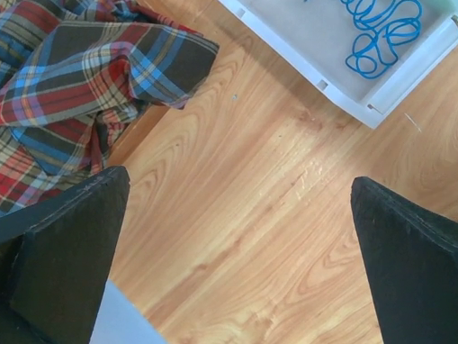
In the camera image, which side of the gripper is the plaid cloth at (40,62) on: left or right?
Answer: left
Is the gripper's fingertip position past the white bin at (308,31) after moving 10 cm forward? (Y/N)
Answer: N
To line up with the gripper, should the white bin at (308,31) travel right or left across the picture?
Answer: left
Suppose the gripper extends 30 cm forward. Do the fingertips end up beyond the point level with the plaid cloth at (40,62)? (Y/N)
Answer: Y
